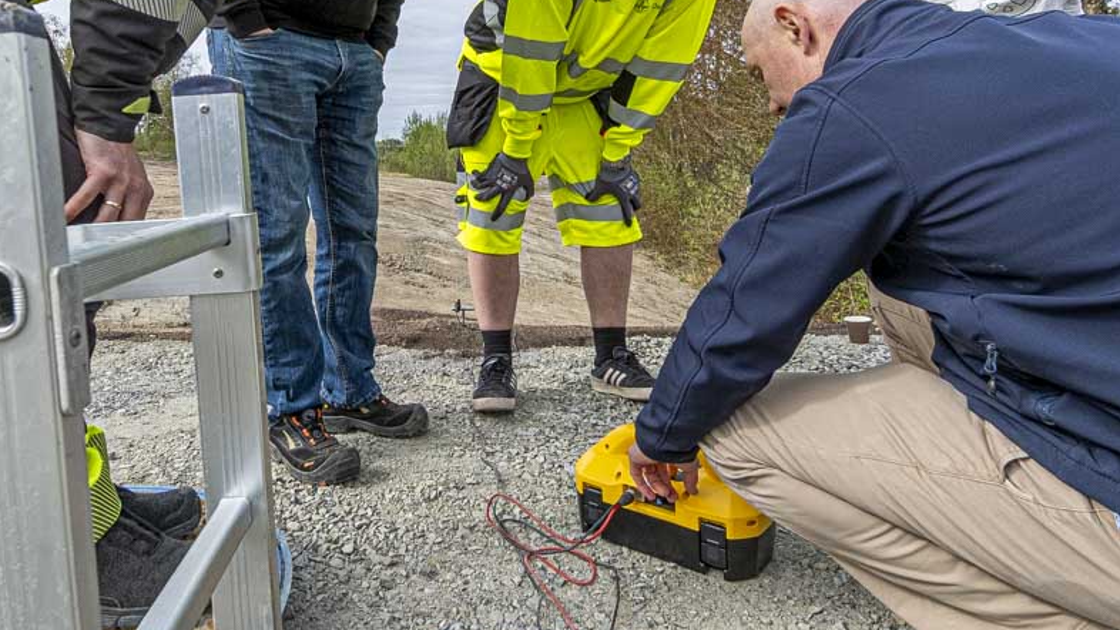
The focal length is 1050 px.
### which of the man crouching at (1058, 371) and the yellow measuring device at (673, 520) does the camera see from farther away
The yellow measuring device is deeper.

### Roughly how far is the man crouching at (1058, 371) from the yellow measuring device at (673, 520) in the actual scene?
Around 49.1 centimeters.

